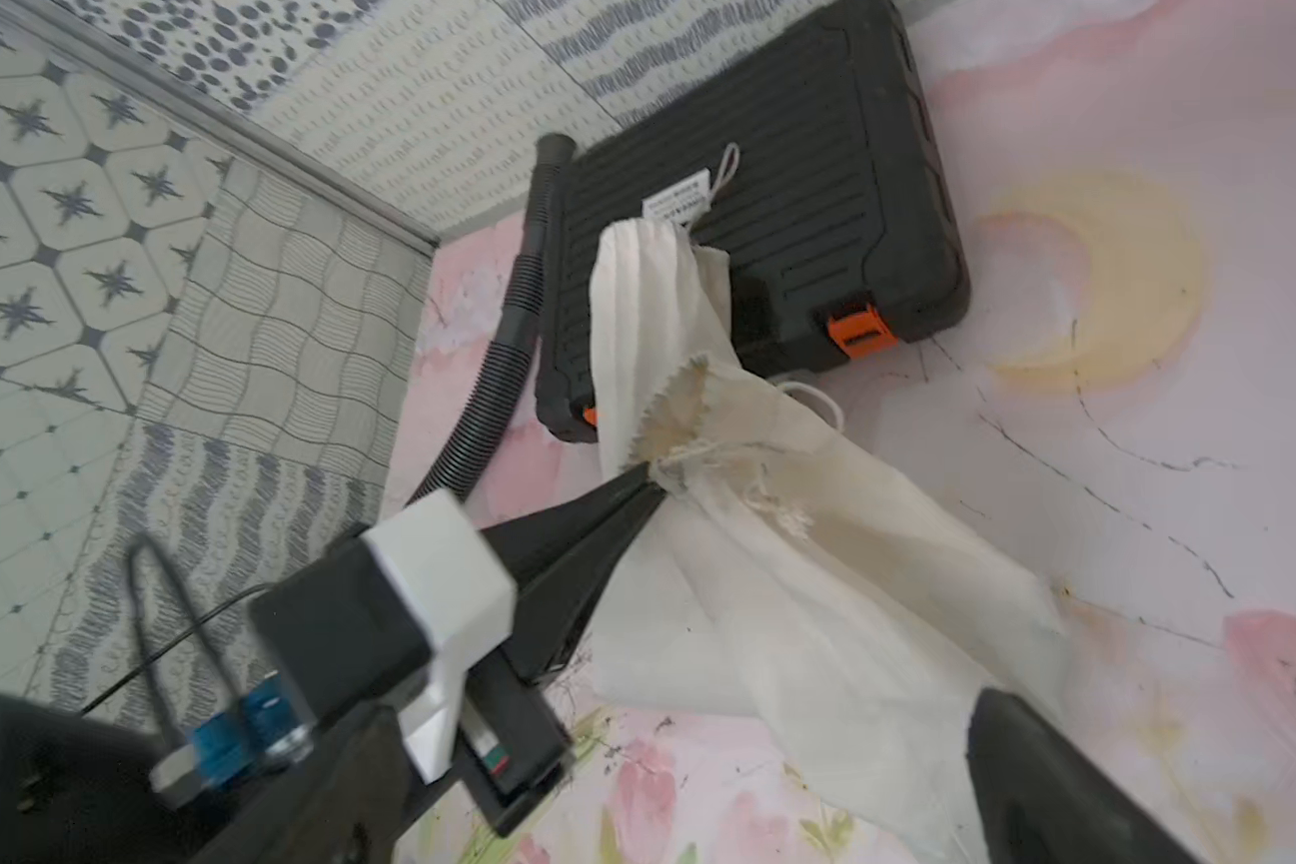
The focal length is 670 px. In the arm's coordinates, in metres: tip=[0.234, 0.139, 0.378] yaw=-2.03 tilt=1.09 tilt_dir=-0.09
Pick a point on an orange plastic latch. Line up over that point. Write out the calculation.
Orange plastic latch: pixel (858, 333)
Spot straight below the gripper: (1077, 758)
Offset right in the image ≈ -0.066 m
Offset up in the image ≈ 0.237 m
Image right, in the arm's axes = (cos(yaw), sin(yaw)) = (cos(-2.03), sin(-2.03)) = (-0.443, -0.896)
Image up, in the arm's axes = (-sin(yaw), cos(yaw)) = (0.896, -0.443)
Move = offset right × image right + offset up × image up = -0.066 × (-0.443, -0.896) + 0.237 × (0.896, -0.443) = (0.242, -0.046) m
New position = tip + move = (0.234, 0.139) + (0.242, -0.046) = (0.476, 0.093) m
Length of the move = √(0.242² + (-0.046)²) = 0.246 m
Lined up to begin with (within 0.02 m)? 0.246 ≥ 0.02, so no
